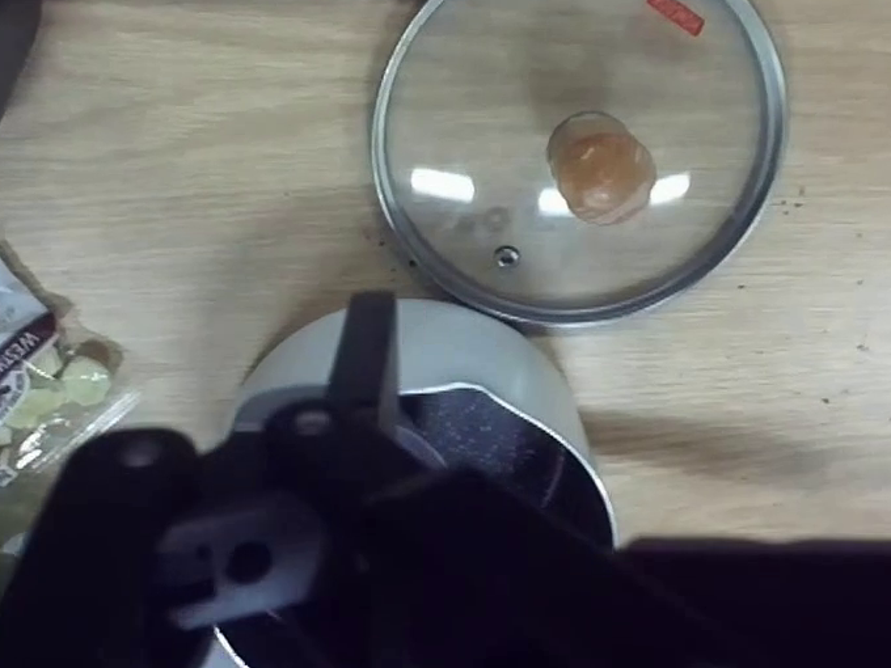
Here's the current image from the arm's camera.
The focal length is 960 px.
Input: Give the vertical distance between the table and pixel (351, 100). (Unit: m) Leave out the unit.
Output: 0.000
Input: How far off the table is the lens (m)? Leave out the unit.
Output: 0.380
